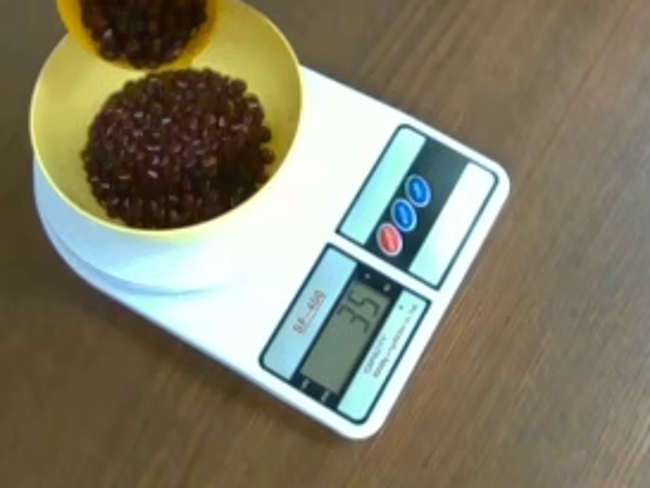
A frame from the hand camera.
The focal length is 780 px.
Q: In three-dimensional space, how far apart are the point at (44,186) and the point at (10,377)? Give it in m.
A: about 0.100 m
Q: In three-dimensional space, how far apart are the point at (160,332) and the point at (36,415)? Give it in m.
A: about 0.073 m
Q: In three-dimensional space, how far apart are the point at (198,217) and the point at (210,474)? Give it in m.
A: about 0.120 m
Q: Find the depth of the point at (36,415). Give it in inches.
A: about 14.2 in
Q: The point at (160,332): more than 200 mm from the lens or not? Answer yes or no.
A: yes
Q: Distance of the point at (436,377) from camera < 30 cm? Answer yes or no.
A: no
